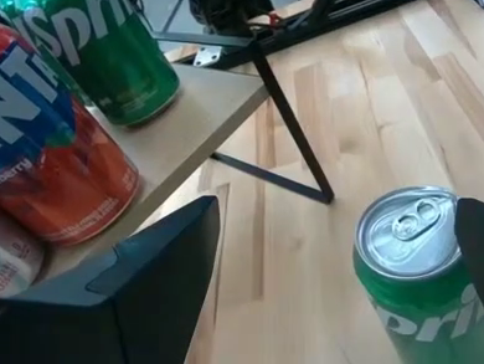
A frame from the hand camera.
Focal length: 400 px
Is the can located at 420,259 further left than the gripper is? No
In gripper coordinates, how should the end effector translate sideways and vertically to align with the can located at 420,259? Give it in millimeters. Shift 38 millimeters right and 45 millimeters down.
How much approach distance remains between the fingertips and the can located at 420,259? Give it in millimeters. Close to 43 millimeters.
